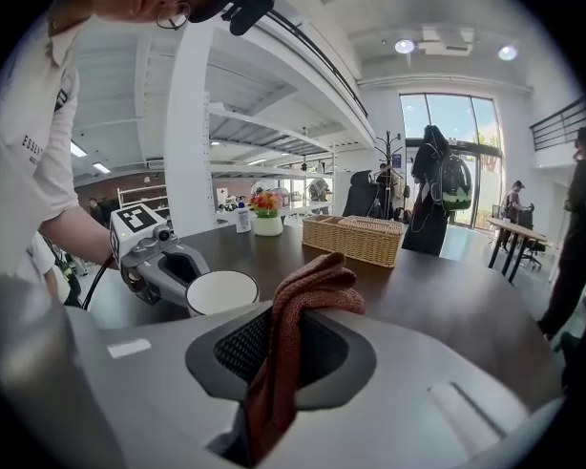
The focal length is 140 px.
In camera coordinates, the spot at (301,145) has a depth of one hundred seventy-seven centimetres.
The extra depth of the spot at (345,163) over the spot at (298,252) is four hundred eight centimetres.
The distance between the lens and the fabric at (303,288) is nine centimetres.
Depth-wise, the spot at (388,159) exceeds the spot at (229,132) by forty centimetres.
